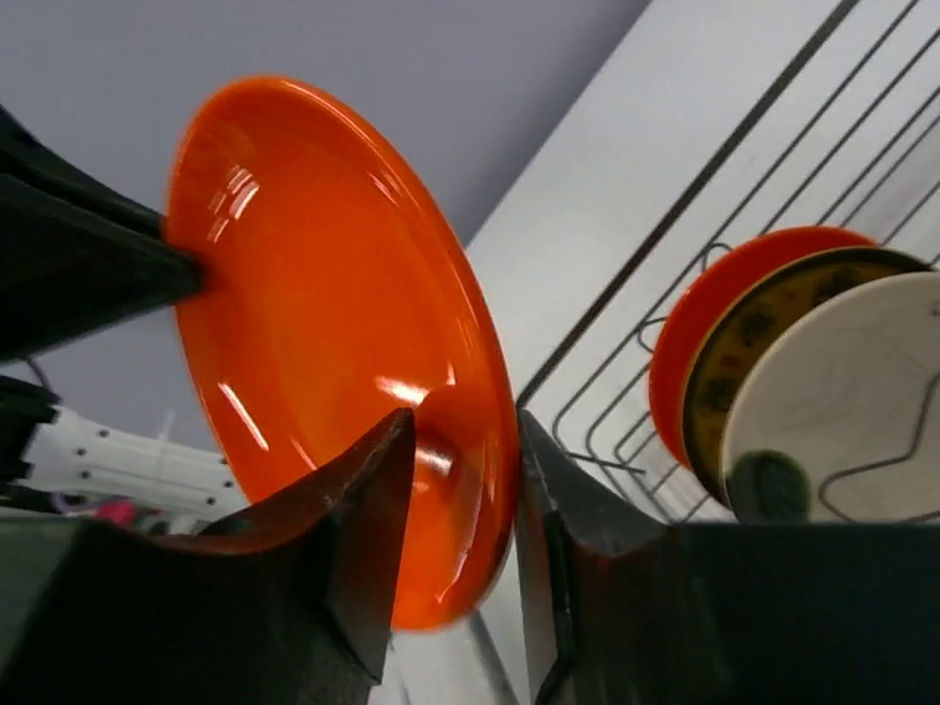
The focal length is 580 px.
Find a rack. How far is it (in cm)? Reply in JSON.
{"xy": [837, 147], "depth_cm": 42.1}
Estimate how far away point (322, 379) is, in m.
0.182
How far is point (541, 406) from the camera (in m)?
0.536
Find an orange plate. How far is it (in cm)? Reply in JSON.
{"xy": [341, 315], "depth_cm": 16.6}
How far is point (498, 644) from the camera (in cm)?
46.1
